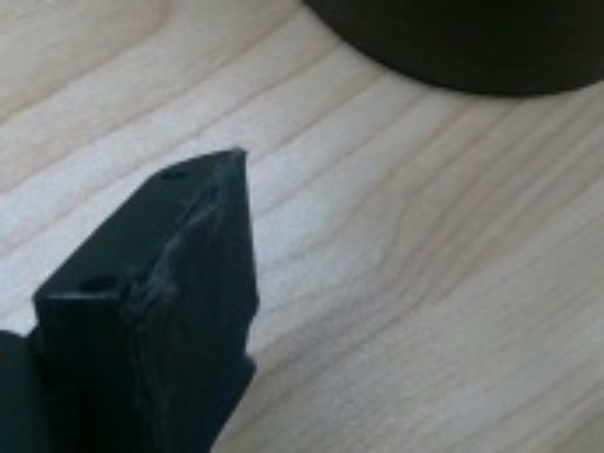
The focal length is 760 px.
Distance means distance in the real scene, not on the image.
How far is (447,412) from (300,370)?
0.02 m

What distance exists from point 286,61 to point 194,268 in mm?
68

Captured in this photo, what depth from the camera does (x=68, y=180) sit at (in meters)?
0.13

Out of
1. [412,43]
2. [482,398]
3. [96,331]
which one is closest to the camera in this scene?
[96,331]

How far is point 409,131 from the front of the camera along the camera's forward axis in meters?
0.13

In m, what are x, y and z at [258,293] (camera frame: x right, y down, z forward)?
(-0.006, 0.010, 0.115)

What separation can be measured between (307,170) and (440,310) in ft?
0.11

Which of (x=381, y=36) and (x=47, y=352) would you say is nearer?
(x=47, y=352)

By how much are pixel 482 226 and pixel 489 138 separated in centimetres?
1.8

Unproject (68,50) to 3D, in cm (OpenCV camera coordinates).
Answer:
(-4.0, -3.1, 14.4)

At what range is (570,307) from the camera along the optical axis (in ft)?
0.39

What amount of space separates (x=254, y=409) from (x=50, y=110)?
63 mm

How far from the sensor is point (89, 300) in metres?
0.07

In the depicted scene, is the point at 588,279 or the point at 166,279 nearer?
the point at 166,279

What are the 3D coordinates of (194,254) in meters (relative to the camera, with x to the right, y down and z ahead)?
(-0.011, 0.003, 0.084)

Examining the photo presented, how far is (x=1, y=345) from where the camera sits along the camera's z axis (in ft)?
0.24

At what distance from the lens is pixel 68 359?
2.85 inches

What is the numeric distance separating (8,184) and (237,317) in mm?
54

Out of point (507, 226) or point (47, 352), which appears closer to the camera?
point (47, 352)

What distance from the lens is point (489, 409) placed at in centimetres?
11.0

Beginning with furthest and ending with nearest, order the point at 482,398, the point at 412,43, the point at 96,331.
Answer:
the point at 412,43
the point at 482,398
the point at 96,331

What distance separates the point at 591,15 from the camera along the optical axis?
118mm

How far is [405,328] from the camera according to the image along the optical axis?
117mm
